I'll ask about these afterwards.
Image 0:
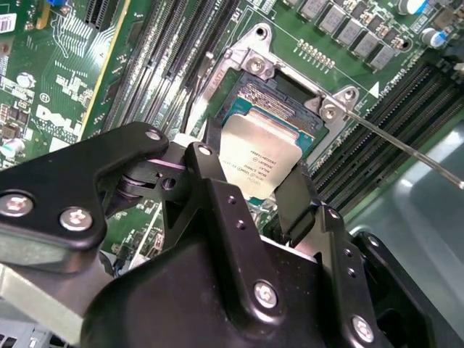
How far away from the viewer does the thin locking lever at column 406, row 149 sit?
The camera is 10.9 centimetres from the thin locking lever at column 406, row 149.
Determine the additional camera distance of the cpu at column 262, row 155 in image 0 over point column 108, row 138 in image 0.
5.4 centimetres farther.
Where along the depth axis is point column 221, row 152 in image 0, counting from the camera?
Roughly 14.3 centimetres.
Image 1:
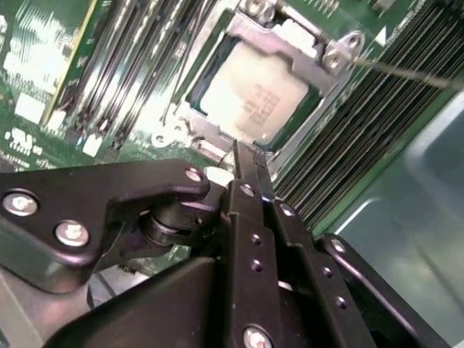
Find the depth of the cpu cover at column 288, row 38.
Close to 17.0 centimetres.
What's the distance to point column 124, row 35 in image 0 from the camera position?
11.5 centimetres, roughly.
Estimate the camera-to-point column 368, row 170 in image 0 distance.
Approximately 17.1 centimetres.
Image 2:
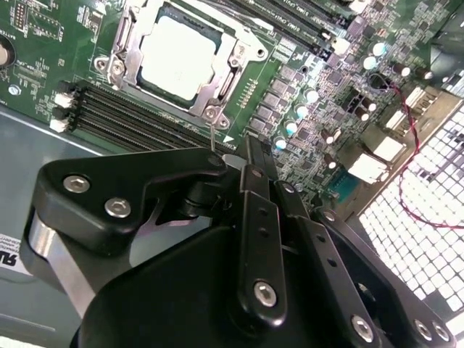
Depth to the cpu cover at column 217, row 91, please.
I'd estimate 19.7 centimetres.
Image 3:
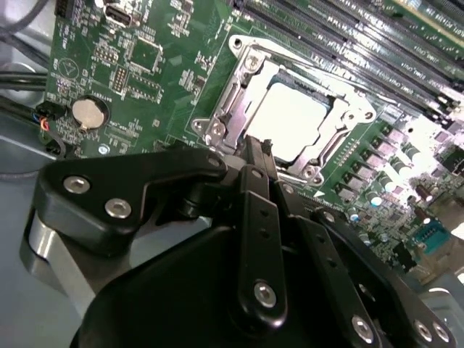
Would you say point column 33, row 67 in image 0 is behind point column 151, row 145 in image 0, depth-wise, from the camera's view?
yes
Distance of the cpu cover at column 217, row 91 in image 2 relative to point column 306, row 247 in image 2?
Roughly 13.9 centimetres in a straight line.
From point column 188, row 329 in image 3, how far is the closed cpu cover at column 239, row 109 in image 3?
Estimated: 13.8 centimetres.
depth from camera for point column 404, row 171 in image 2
I'd estimate 18.9 centimetres.
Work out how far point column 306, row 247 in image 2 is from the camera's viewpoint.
It's about 8.8 centimetres away.
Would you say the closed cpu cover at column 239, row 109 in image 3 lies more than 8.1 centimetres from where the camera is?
yes
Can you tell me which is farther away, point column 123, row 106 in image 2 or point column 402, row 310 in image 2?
Point column 123, row 106 in image 2, I'd say.
